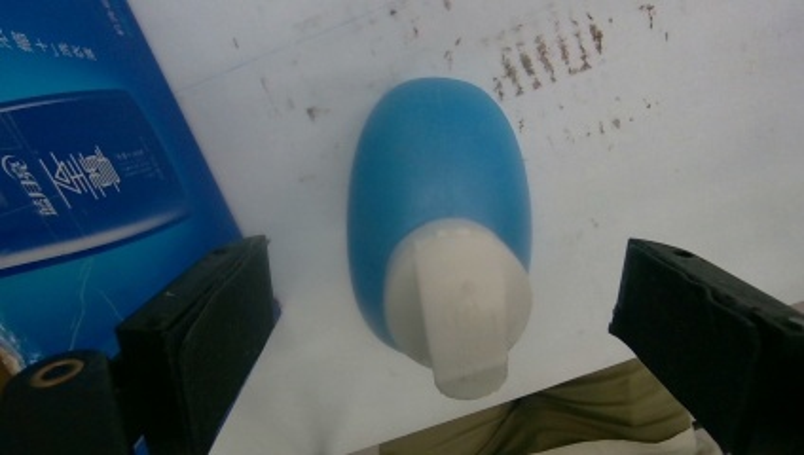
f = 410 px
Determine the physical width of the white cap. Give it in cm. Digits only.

3.2

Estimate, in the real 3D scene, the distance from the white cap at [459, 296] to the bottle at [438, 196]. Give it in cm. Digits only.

2.9

